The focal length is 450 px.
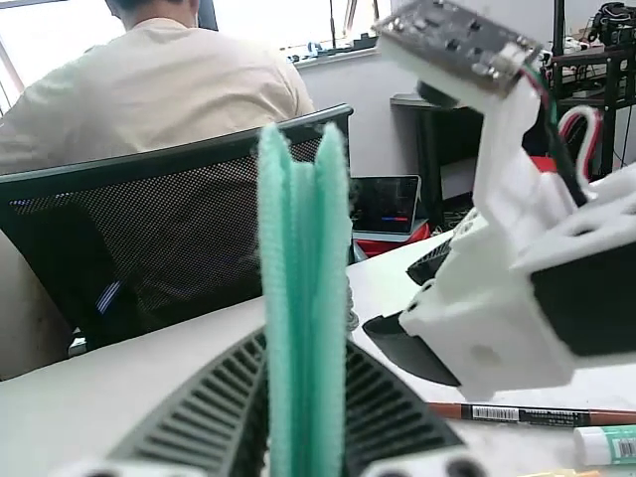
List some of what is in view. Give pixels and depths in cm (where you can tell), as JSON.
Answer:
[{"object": "black mesh chair", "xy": [150, 229]}, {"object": "white-green tube", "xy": [606, 445], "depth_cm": 22.5}, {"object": "pouch", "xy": [299, 258], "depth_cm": 9.9}, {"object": "brown pen", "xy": [537, 411], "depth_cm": 27.3}]

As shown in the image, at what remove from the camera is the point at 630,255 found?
107mm

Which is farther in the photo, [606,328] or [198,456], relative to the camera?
[606,328]

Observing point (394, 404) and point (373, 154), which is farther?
point (373, 154)

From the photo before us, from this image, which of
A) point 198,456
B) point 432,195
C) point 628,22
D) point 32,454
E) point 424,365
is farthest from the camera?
point 432,195

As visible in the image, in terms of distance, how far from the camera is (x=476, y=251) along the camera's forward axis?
14.3cm

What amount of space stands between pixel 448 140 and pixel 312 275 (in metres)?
2.27

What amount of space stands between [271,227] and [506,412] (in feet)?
0.82

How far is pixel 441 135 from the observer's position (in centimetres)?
220.5

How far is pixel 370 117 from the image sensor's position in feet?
7.71

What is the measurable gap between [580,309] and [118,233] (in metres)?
0.61

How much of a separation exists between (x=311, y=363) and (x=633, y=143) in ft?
8.79

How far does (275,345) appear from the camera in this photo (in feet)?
0.31

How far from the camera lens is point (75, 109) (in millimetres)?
606

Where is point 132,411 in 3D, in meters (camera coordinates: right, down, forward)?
(-0.142, 0.132, 0.345)

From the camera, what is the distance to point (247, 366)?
106 millimetres

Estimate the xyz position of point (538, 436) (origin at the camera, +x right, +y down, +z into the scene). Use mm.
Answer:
(130, 116, 265)

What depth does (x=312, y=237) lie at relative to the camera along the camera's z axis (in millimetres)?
99
